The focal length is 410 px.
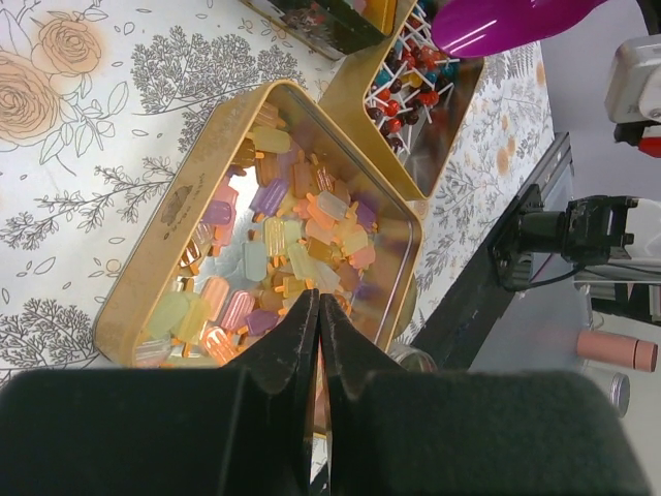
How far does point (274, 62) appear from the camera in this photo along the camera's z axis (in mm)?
293

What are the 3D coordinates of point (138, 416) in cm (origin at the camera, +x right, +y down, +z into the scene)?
(-1.4, 1.3, 3.1)

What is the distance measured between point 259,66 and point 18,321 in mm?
214

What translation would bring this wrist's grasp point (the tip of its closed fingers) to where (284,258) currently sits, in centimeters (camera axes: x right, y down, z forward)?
(-2.6, -1.3, 14.5)

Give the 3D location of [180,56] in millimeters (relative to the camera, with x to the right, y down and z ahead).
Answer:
(-86, -119, 244)

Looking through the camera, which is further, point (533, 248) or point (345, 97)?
point (533, 248)

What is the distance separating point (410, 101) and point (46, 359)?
1.178 ft

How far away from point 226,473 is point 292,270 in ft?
0.87

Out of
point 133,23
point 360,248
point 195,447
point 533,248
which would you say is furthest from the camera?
point 533,248

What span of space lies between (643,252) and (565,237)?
0.285ft

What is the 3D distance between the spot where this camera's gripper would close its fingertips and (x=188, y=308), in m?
0.12

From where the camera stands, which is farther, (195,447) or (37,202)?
(37,202)

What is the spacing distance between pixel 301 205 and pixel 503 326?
44.1 cm

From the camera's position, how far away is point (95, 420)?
31 millimetres

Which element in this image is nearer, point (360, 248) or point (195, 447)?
point (195, 447)

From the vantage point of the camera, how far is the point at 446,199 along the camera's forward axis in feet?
1.54

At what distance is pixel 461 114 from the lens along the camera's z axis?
39.3 cm

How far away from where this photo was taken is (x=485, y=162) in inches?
21.20

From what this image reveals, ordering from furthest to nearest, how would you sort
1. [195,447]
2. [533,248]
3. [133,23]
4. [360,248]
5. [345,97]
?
[533,248] > [360,248] > [345,97] > [133,23] > [195,447]

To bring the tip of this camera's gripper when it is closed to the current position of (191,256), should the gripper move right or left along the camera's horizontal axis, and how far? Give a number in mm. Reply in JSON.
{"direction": "left", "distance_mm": 77}

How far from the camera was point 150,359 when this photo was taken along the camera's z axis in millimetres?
233

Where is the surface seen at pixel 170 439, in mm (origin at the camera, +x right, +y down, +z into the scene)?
(-11, 14, 30)

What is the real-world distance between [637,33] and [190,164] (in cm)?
73.3

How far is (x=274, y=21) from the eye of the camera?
0.29 meters

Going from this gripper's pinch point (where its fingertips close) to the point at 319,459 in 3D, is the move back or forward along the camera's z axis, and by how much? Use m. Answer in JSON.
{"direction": "back", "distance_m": 0.035}

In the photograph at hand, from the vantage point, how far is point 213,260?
0.26 metres

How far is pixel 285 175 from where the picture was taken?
288 mm
